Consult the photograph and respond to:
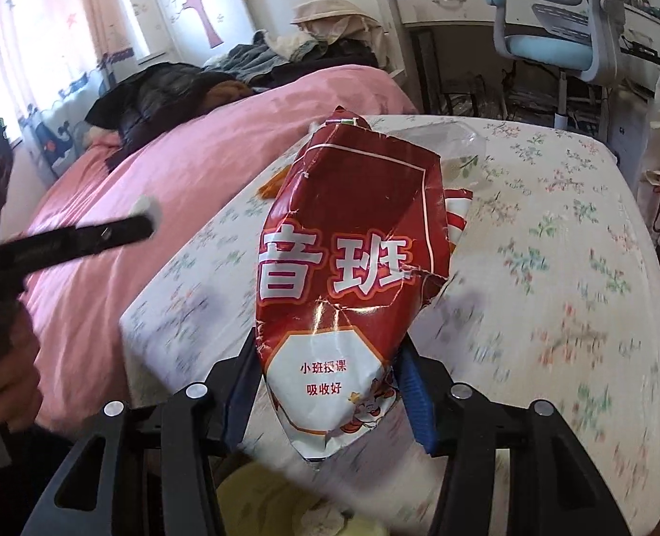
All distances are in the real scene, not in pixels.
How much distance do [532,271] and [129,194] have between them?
540 millimetres

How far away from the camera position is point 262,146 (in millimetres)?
427

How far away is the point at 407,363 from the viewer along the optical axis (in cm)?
9.4

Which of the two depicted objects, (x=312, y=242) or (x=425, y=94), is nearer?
(x=312, y=242)

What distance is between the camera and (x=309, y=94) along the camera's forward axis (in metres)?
0.548

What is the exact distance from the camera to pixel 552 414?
0.189 ft

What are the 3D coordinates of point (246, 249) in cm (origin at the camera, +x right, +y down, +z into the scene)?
(-8.4, -1.9, 28.7)

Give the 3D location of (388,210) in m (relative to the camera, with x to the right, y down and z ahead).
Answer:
(0.021, -0.021, 0.105)

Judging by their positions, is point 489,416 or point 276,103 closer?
point 489,416

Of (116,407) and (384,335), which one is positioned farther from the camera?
(384,335)

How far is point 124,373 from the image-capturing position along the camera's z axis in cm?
26.9

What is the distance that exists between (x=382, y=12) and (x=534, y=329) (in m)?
1.149

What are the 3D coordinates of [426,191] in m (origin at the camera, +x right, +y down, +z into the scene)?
(0.037, -0.029, 0.105)

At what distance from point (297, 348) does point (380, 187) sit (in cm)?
6.4

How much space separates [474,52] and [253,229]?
1.597m

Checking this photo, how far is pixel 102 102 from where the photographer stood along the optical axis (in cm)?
78.6

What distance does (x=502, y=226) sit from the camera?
0.222 meters

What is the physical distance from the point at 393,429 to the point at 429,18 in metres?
1.231

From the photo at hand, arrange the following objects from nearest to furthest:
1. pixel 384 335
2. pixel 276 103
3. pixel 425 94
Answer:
pixel 384 335 < pixel 276 103 < pixel 425 94

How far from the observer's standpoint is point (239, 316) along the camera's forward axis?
22.4 centimetres

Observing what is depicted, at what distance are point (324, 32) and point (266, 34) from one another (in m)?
0.248

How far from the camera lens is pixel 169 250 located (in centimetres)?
32.2

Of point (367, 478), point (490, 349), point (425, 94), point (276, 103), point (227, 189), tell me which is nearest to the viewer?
point (367, 478)
